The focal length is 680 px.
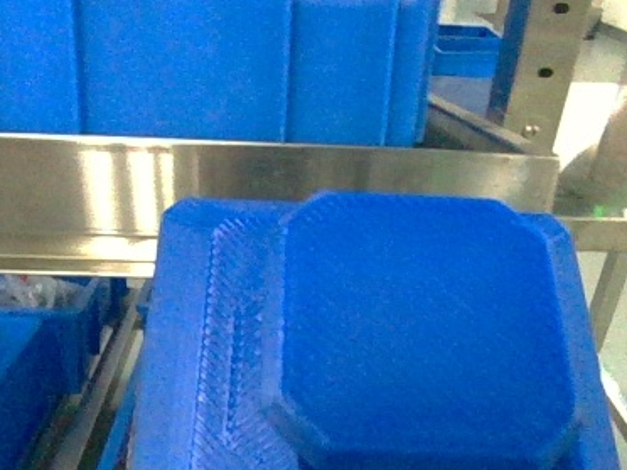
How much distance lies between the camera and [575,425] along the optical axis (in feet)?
0.179

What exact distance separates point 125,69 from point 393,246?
41.7 centimetres

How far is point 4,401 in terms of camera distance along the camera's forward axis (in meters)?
0.893

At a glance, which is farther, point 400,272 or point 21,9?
point 21,9

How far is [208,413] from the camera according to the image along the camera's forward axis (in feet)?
0.196

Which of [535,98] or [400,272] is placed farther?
[535,98]

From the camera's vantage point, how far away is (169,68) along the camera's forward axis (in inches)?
17.59

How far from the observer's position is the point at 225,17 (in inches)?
17.28

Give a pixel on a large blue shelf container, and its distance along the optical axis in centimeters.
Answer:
[194,14], 43.7 centimeters

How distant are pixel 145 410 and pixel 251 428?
0.010 metres

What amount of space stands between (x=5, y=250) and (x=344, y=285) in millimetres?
461

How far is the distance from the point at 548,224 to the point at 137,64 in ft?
1.357

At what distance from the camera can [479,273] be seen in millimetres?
64

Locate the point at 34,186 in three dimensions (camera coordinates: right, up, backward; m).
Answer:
(-0.185, 0.032, -0.448)

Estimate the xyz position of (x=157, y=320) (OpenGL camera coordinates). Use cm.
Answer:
(-1.5, -0.8, -6.4)

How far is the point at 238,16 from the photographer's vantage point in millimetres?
439

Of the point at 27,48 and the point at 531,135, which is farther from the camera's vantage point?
the point at 531,135

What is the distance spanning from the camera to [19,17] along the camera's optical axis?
0.430 metres
